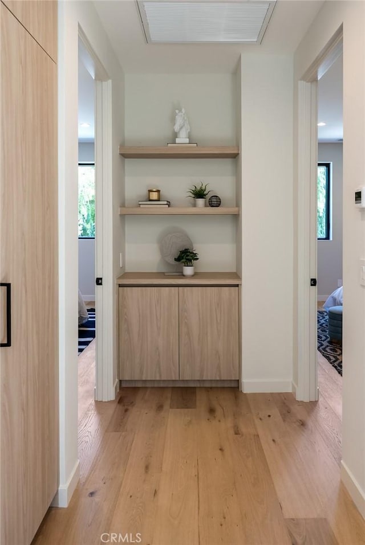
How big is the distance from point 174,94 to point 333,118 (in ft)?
9.40

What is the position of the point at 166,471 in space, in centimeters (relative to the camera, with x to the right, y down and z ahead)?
(-8, 103, 236)

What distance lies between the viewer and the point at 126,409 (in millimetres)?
3211

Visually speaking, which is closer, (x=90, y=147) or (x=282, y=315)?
(x=282, y=315)

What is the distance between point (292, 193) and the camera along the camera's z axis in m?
3.49

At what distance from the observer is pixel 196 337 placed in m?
3.60

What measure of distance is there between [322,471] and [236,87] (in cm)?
298

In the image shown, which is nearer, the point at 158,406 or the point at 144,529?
the point at 144,529

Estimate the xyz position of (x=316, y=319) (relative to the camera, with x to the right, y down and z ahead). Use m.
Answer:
(0.98, 0.34, 3.35)

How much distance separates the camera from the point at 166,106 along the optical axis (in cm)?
397

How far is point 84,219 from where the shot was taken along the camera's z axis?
800 cm

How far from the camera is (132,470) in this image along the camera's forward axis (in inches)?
93.4

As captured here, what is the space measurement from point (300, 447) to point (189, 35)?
8.90 feet

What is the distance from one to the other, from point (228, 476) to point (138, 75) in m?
3.23

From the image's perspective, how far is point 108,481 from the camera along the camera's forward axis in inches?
88.9

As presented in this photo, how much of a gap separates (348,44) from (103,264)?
2.06 metres

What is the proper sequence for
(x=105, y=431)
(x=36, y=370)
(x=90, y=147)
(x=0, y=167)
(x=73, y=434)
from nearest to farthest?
(x=0, y=167) → (x=36, y=370) → (x=73, y=434) → (x=105, y=431) → (x=90, y=147)

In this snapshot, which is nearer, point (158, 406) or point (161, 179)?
point (158, 406)

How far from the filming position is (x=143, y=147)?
144 inches

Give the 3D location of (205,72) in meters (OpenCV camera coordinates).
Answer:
(0.20, -1.70, 3.87)

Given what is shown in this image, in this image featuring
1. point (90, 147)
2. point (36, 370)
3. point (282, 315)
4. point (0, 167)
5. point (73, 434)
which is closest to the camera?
point (0, 167)

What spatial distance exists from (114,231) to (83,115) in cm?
299

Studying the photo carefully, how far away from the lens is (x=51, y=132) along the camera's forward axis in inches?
75.5
